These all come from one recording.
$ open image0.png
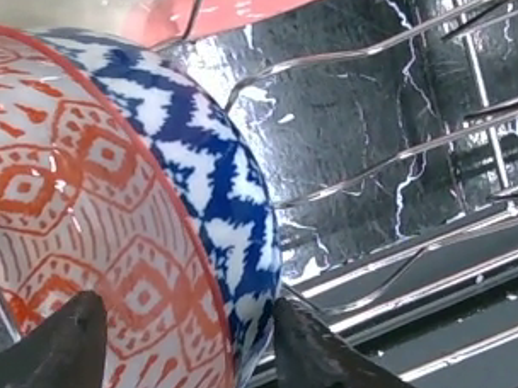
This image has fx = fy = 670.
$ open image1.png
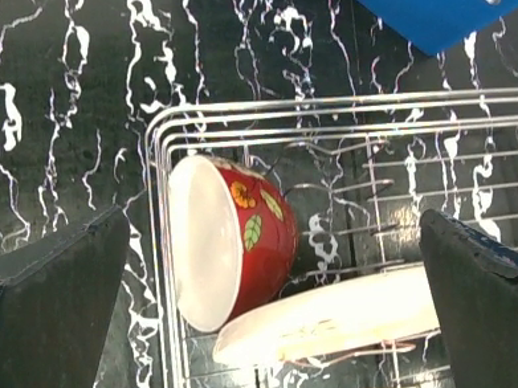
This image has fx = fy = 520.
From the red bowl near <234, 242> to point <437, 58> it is 312 mm.
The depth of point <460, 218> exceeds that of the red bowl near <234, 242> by 179 mm.
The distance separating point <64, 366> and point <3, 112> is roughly 352 mm.
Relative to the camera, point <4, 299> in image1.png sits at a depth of 85 mm.
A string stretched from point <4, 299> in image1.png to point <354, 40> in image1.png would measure 443 mm.
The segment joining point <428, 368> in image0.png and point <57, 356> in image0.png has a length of 223 mm.
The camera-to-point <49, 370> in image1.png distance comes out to 102 mm.
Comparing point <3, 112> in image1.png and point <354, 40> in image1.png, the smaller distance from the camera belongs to point <3, 112> in image1.png.
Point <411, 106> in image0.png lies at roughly 267 mm from the camera.
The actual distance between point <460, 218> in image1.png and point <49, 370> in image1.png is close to 450 mm.
